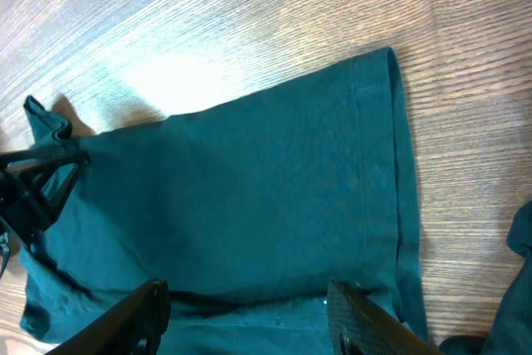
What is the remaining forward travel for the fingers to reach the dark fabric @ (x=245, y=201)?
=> 168 mm
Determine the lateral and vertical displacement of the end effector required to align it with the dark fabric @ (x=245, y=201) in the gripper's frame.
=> left by 3 mm, down by 61 mm
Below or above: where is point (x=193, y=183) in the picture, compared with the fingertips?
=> above
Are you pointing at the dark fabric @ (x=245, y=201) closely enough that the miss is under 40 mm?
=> no
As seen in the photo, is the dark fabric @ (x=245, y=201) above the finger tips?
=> yes
